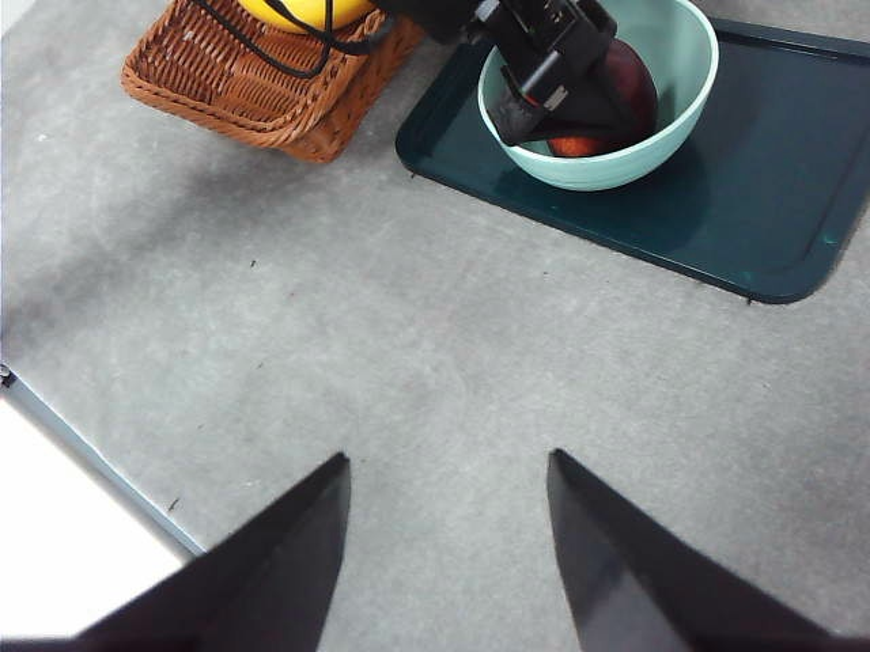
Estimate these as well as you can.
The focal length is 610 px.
How much do the fingers need to go left or right to get in line with the teal bowl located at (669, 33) in cm? Round it. Write numbers in words.
twelve centimetres to the right
Give me the depth of the teal bowl. Measure in cm. Round it. Write numbers in words.
thirty-three centimetres
